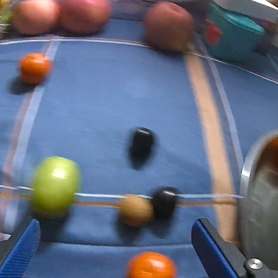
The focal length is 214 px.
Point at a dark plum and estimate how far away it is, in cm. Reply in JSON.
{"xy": [165, 202], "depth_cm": 16.8}
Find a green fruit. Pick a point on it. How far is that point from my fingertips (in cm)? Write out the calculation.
Where the fingertips would meet: pixel (112, 214), depth ≈ 13.1 cm
Green fruit: pixel (56, 186), depth ≈ 15.3 cm
Ahead = object depth − fingertip depth = 15.3 − 13.1 = 2.2 cm
Right of the fingertips ≈ -4.2 cm
Down from the fingertips ≈ -1.5 cm
Distance = √(ahead² + right² + down²) = √(2.2² + (-4.2)² + (-1.5)²) = 5.0 cm
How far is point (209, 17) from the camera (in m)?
0.28
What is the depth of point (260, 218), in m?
0.19
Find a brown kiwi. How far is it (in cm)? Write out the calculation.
Pixel: (136, 210)
Opposite edges: (119, 210), (152, 210)
Apparent span = 152 − 119 = 33 px
Physical span ≈ 2.7 cm
Depth = focal length × physical span / apparent span = 214 × 2.7 / 33 = 17.5 cm
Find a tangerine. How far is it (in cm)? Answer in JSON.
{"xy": [150, 273], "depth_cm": 13.6}
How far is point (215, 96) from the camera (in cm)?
25.3
